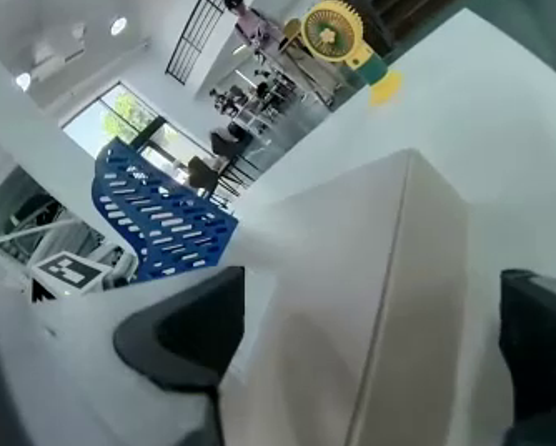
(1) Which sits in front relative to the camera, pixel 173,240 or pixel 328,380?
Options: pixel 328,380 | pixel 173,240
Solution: pixel 328,380
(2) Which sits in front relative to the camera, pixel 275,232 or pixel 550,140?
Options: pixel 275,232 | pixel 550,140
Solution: pixel 550,140
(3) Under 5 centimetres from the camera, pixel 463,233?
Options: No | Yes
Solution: No
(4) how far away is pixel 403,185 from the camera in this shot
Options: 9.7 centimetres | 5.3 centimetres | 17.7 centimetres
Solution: 9.7 centimetres
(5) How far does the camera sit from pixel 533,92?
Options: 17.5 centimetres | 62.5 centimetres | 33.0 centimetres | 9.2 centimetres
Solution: 9.2 centimetres
